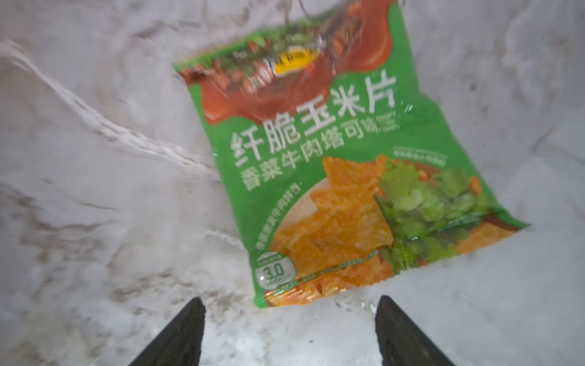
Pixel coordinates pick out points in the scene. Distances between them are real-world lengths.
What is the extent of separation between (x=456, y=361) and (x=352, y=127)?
130mm

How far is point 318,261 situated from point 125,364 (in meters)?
0.141

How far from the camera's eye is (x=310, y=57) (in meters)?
0.117

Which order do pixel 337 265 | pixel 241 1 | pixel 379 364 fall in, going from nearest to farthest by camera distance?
pixel 337 265
pixel 379 364
pixel 241 1

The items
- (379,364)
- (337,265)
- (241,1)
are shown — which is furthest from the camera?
(241,1)

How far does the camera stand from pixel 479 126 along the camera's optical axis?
0.130m

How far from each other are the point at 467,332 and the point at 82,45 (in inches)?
11.77

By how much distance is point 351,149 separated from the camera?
10.9 centimetres

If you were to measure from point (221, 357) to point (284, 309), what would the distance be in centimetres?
4.7

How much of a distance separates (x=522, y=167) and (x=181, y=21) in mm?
226

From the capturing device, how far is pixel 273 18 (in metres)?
0.147

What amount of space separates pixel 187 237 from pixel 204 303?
3.9 cm

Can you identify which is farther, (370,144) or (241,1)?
(241,1)

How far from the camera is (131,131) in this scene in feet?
0.502

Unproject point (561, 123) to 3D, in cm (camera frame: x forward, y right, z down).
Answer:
(12.6, 14.8, -3.1)

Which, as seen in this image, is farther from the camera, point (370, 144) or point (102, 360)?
point (102, 360)

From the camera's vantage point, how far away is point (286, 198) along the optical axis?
11.0 centimetres

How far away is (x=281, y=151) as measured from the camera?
0.112 metres

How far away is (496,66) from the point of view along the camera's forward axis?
13.1 cm

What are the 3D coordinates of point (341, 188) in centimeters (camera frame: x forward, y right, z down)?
(10.7, 2.3, 0.2)

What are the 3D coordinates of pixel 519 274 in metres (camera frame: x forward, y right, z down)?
(0.124, 0.122, 0.046)

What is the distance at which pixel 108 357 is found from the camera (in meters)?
0.145

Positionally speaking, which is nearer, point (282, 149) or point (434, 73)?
point (282, 149)
